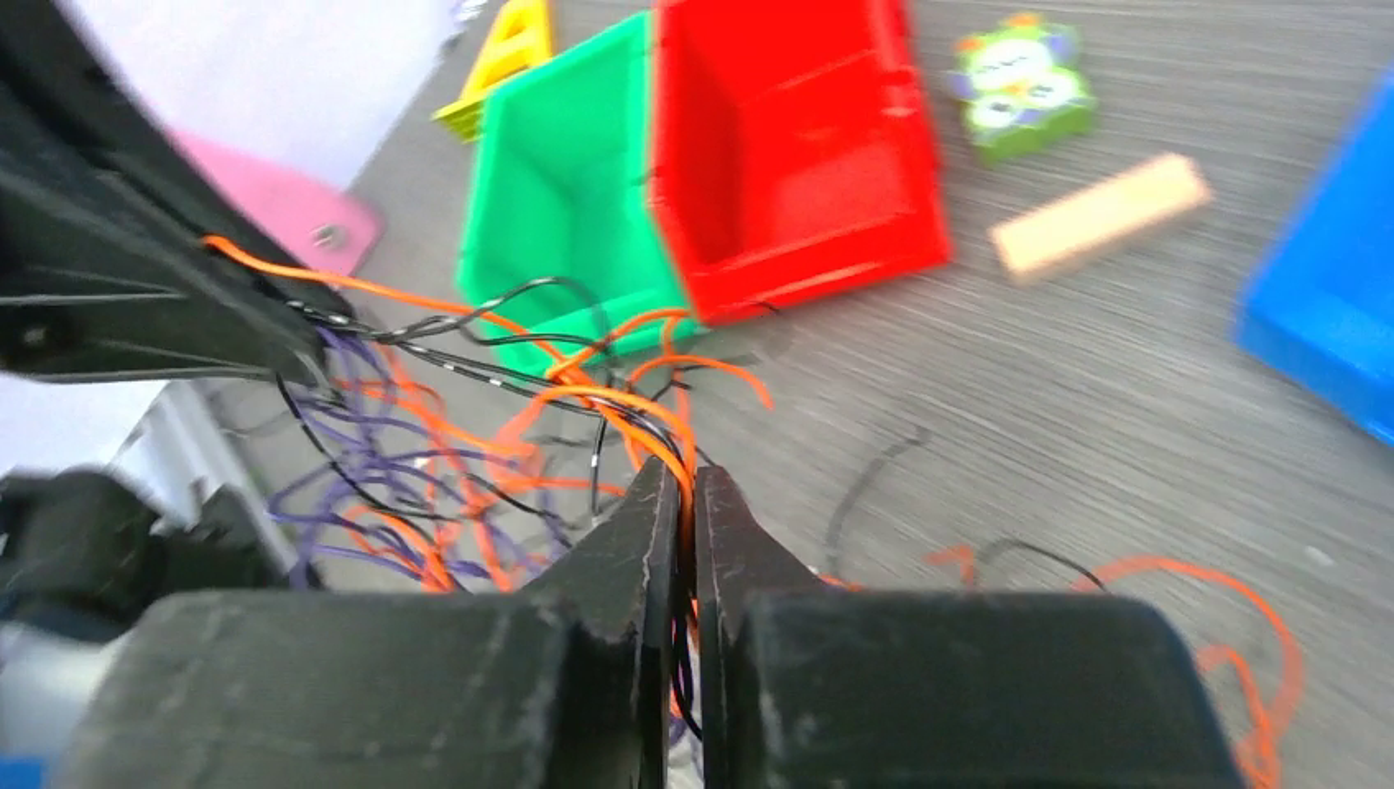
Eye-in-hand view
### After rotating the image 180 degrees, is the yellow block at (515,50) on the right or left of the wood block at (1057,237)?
right

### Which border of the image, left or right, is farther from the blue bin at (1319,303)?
left

